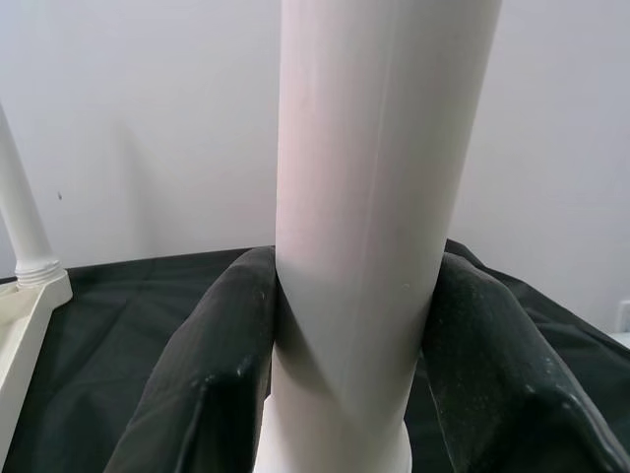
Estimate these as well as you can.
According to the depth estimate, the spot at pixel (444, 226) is 7.2 centimeters from the camera.
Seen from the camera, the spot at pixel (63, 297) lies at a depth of 47.8 centimeters.
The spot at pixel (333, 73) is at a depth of 6.0 centimeters.
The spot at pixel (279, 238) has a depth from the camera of 7.7 centimeters.
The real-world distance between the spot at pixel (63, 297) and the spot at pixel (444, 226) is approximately 53.0 centimeters.
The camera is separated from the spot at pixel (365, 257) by 6.8 centimeters.
